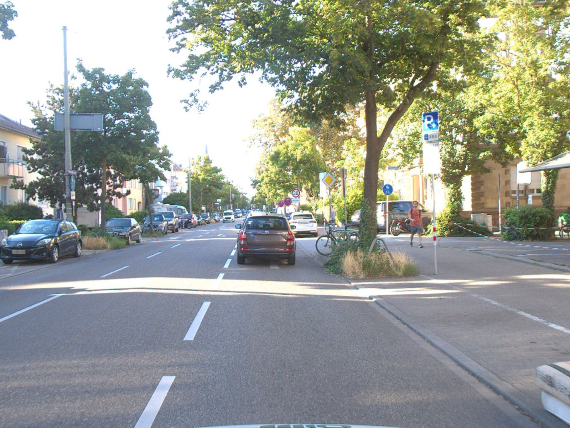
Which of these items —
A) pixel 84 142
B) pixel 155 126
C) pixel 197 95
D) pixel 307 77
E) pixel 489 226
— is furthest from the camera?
pixel 489 226

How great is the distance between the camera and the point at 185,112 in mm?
18454

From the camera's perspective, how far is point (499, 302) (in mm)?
9351

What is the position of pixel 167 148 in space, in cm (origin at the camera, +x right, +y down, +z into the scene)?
(-899, -479, 4376)

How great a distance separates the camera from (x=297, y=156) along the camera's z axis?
124ft

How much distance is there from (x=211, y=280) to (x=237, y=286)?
109 centimetres

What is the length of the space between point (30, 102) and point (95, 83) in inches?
617

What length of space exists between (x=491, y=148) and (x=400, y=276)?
22.4 m

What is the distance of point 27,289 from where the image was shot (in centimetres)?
1245

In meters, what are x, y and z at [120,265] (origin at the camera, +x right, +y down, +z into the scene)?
(-5.03, 1.51, 17.46)

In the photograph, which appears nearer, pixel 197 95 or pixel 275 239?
pixel 275 239

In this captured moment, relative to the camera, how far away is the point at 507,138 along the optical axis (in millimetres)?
31539

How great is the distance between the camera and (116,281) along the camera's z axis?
1297 cm

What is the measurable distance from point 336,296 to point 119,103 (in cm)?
2043

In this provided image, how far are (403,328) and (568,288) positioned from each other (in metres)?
4.32

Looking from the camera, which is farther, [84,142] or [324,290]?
[84,142]

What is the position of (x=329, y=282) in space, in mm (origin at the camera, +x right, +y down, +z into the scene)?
(988, 1448, 12833)

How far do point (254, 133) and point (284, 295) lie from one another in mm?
53687

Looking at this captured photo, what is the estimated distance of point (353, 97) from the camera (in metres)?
15.0

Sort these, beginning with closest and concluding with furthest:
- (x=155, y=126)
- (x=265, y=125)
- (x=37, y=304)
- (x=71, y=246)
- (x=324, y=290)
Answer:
(x=37, y=304), (x=324, y=290), (x=71, y=246), (x=155, y=126), (x=265, y=125)

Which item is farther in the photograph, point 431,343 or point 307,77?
point 307,77

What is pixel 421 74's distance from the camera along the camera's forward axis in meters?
15.3

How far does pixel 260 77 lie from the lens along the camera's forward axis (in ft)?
56.6
